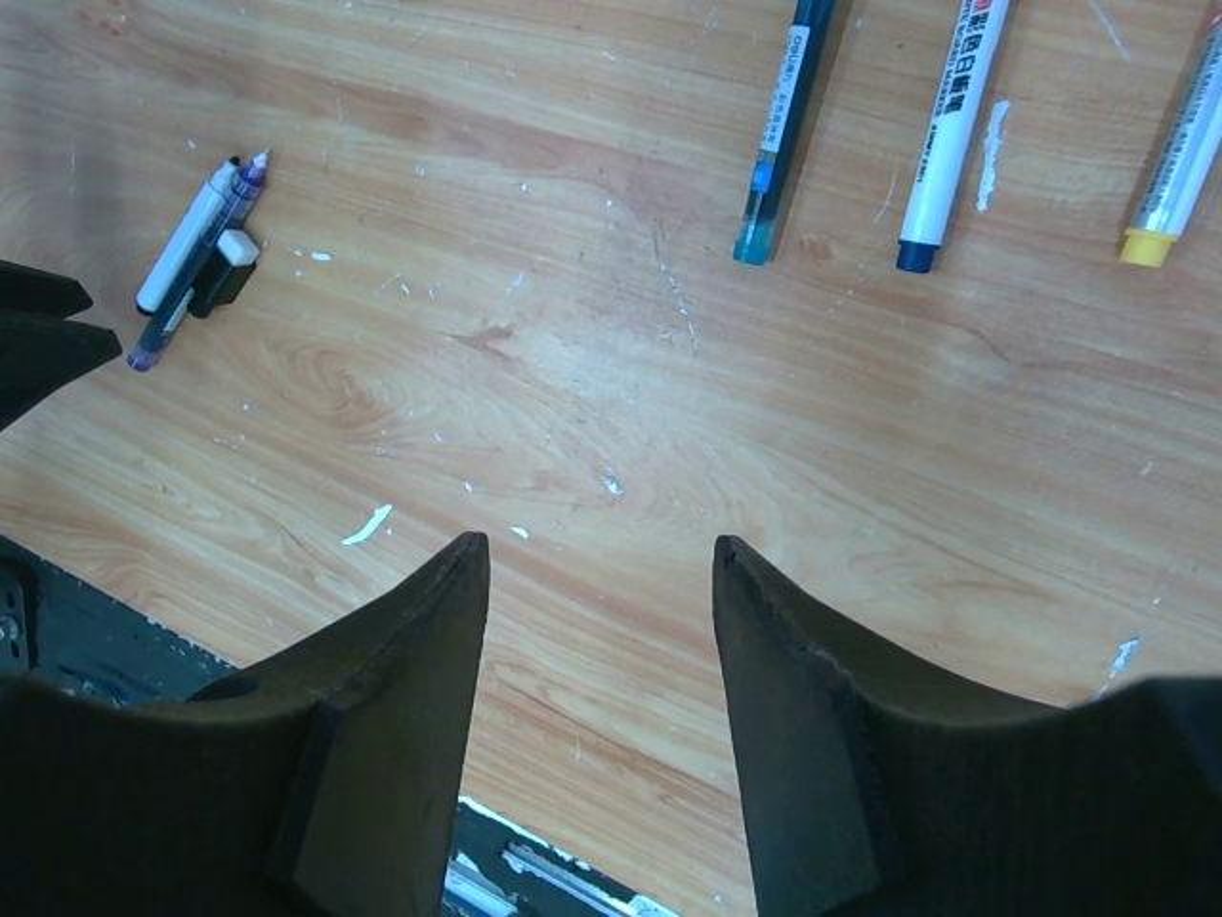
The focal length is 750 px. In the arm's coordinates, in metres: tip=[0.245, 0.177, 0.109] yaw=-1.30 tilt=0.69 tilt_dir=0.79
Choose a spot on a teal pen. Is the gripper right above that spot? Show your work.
Teal pen: at (766, 199)
Spot straight below the gripper: (700, 436)
Gap right in the image ≈ 0.019 m
Gap up in the image ≈ 0.072 m
Image right, in the arm's axes = (cos(yaw), sin(yaw)) = (cos(-1.30), sin(-1.30)) = (0.267, -0.964)
Image up, in the arm's axes = (-sin(yaw), cos(yaw)) = (0.964, 0.267)
Move = gap right × image right + gap up × image up = 0.019 × (0.267, -0.964) + 0.072 × (0.964, 0.267) = (0.074, 0.001) m
Goal = tip + move = (0.245, 0.177) + (0.074, 0.001) = (0.319, 0.178) m
Distance to move = √(0.074² + 0.001²) = 0.074 m
Lined up (within 0.02 m)? 0.074 ≥ 0.02, so no
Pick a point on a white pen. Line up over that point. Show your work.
White pen: at (214, 191)
Spot straight below the gripper: (700, 436)
Gap right in the image ≈ -0.185 m
Gap up in the image ≈ 0.076 m
Image right, in the arm's axes = (cos(yaw), sin(yaw)) = (cos(-1.30), sin(-1.30)) = (0.267, -0.964)
Image up, in the arm's axes = (-sin(yaw), cos(yaw)) = (0.964, 0.267)
Move = gap right × image right + gap up × image up = -0.185 × (0.267, -0.964) + 0.076 × (0.964, 0.267) = (0.024, 0.199) m
Goal = tip + move = (0.245, 0.177) + (0.024, 0.199) = (0.269, 0.376) m
Distance to move = √(0.024² + 0.199²) = 0.200 m
Lined up before the move (within 0.02 m)? 0.200 ≥ 0.02, so no
